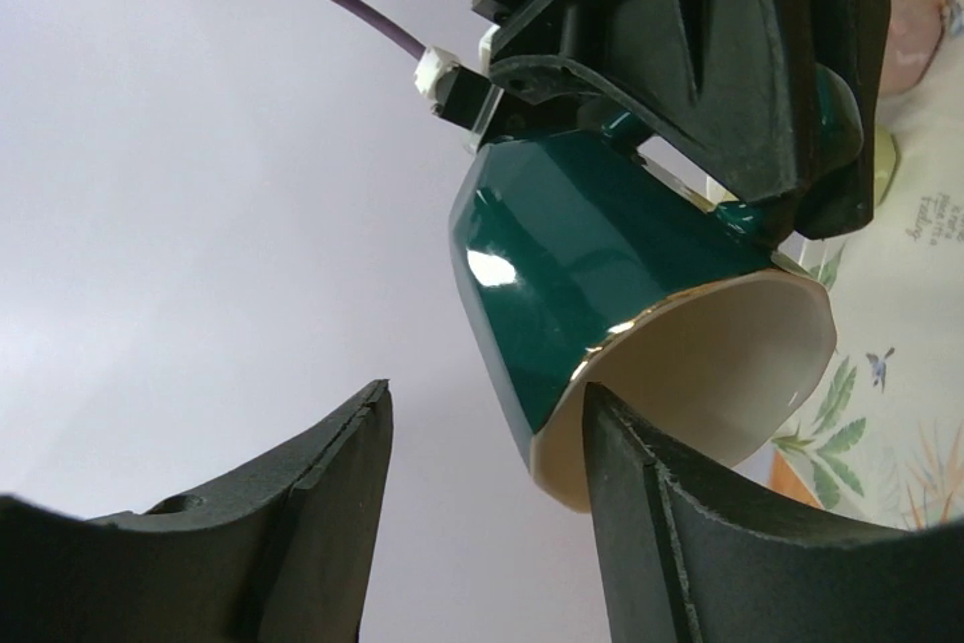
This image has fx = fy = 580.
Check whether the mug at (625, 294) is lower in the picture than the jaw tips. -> no
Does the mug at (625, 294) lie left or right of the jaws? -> right
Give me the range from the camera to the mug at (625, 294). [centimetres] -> 12.2
